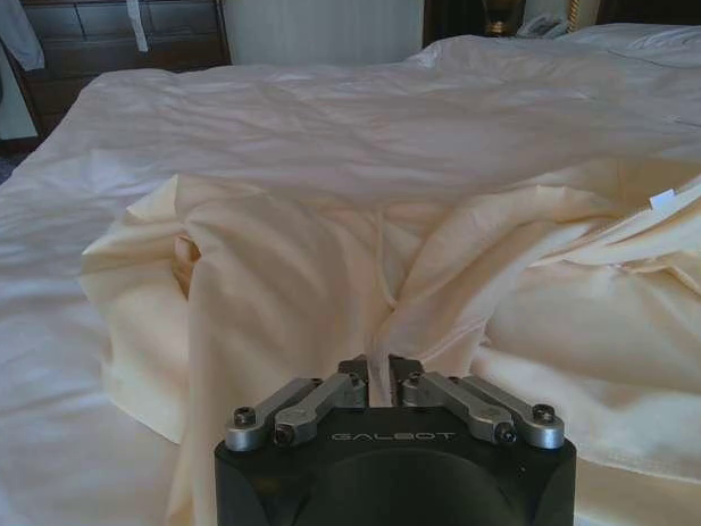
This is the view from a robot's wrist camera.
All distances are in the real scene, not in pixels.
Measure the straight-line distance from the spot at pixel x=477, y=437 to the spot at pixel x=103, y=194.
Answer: 54.9 cm.
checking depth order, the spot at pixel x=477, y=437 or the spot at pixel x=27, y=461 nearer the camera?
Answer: The spot at pixel x=477, y=437.
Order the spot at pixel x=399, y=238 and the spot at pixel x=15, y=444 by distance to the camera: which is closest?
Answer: The spot at pixel x=15, y=444.
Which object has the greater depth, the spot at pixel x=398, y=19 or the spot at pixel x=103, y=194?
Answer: The spot at pixel x=398, y=19.
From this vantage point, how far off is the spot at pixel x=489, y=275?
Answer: 32.4 cm.
